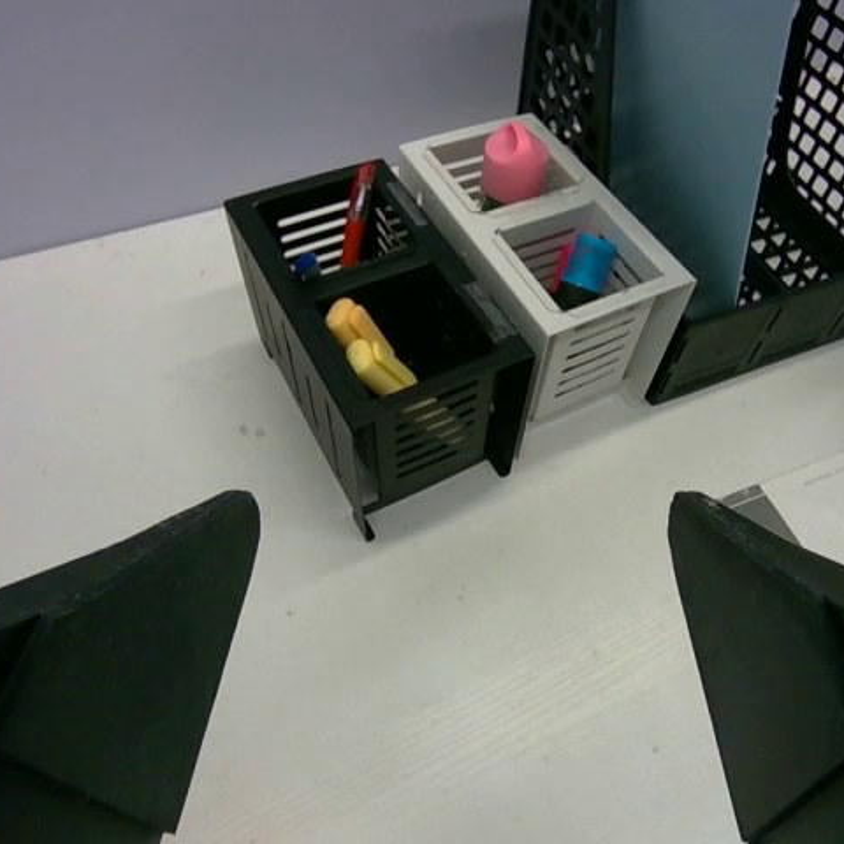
If the centre marker had to be moved to sit on the white organizer @ (x=611, y=341), should the marker go right or left?
(A) right (B) left
Answer: A
Where should a robot be, left or right of the white organizer @ (x=611, y=341), to push it away from the side edge of the picture it's nearest?
(A) left (B) right
Answer: B
